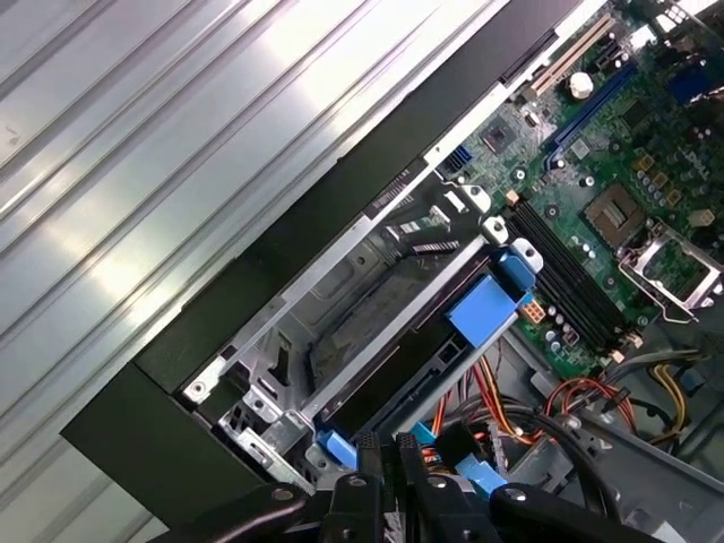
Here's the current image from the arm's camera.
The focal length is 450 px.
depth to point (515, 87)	179 mm
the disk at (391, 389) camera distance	191 mm
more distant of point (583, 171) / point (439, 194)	Point (583, 171)
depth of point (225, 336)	159 mm
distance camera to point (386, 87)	342 mm
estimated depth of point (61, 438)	317 mm
